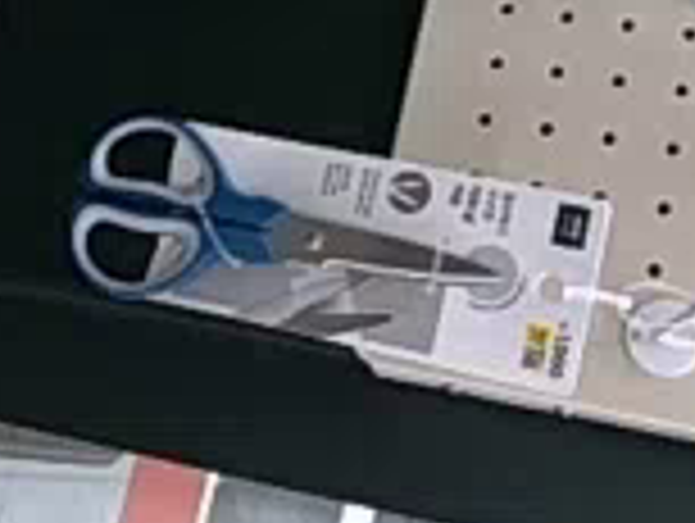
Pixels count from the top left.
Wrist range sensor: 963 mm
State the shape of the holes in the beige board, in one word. Round
What's the depth of pixel (633, 165) in this frame (inches)? Answer in JSON. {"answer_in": 18}
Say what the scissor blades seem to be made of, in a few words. Grey metal, likely steel
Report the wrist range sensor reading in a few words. 963 mm
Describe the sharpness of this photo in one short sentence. The photo is blurry and lacks fine detail.
